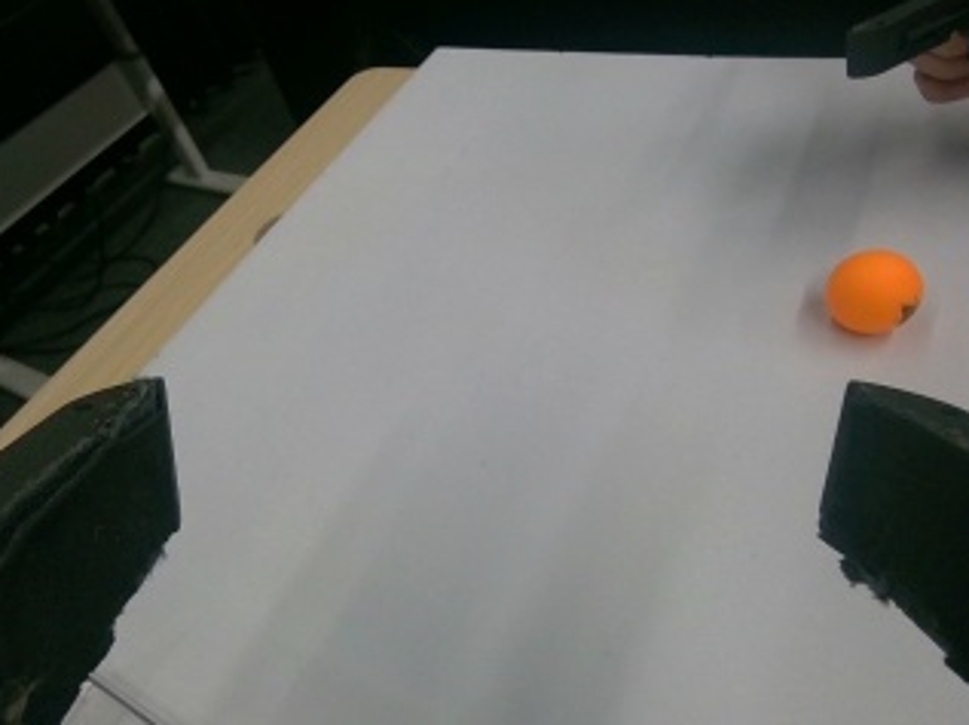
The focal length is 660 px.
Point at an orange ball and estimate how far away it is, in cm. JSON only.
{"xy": [875, 282], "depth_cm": 30.5}
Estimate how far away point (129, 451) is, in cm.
7.2
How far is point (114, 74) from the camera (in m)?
1.679
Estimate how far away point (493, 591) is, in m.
0.286
